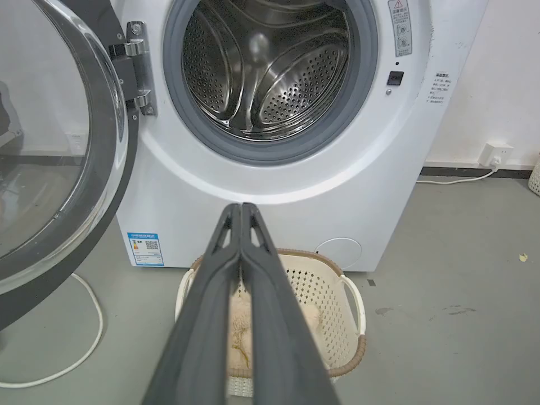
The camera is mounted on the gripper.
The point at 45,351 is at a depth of 51 cm.
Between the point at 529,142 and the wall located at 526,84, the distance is 26 cm.
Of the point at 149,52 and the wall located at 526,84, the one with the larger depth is the wall located at 526,84.
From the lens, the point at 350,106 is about 48 cm away.
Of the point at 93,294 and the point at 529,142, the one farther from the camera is the point at 529,142.
